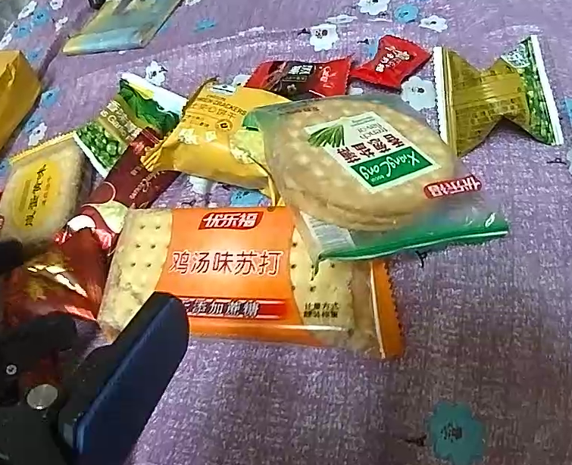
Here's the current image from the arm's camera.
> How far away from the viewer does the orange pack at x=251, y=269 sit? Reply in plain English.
That's 180 mm.
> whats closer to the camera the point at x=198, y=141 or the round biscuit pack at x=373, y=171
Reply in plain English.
The round biscuit pack at x=373, y=171 is nearer.
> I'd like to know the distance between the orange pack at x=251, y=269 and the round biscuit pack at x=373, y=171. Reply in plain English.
Straight line: 60 mm.
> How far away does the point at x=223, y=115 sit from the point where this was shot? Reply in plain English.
It's about 216 mm away.
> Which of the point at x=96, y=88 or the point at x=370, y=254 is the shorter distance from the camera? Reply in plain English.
The point at x=370, y=254 is closer.
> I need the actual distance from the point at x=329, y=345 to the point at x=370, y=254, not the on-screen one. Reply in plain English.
The distance is about 37 mm.
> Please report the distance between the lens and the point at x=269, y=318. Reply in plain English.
That's 167 mm.
